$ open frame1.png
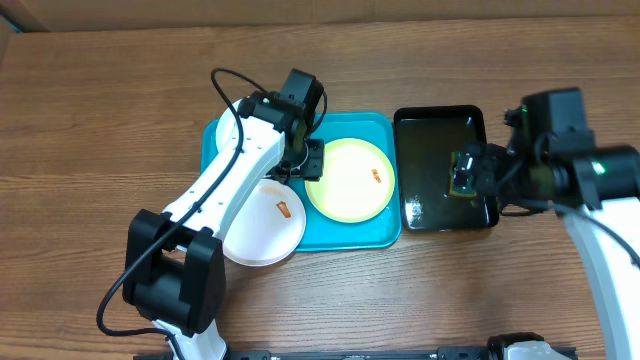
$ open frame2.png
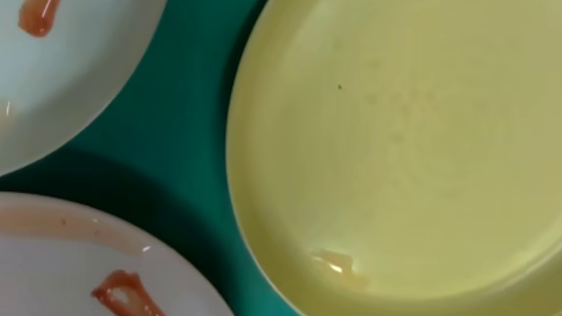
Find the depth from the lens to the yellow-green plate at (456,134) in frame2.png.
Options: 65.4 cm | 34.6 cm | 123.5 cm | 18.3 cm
18.3 cm
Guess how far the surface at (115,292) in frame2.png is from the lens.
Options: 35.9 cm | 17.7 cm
17.7 cm
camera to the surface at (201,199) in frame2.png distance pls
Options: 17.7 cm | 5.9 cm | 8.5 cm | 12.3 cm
17.7 cm
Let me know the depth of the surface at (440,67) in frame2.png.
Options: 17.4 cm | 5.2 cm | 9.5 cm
17.4 cm
